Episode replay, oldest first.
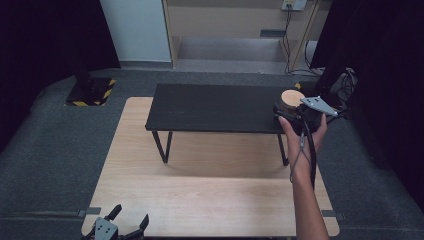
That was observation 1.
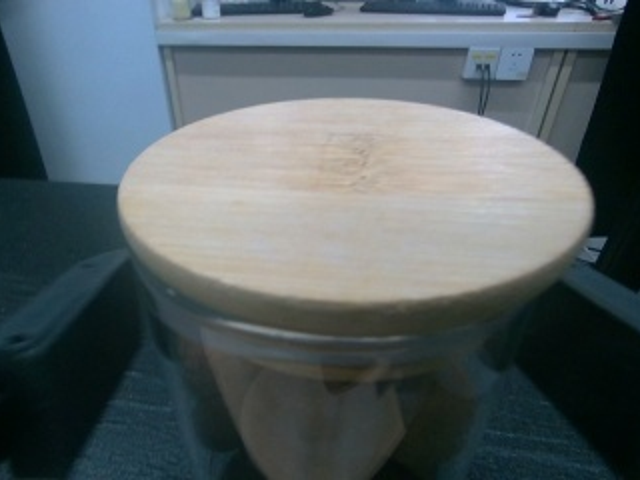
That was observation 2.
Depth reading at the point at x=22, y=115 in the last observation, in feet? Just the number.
4.3

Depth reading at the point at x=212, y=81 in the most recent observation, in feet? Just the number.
4.7

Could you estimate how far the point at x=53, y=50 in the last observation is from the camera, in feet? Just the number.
4.5

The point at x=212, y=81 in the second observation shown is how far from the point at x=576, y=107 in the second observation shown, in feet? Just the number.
3.7

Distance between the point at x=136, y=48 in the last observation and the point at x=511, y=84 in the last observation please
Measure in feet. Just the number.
3.9

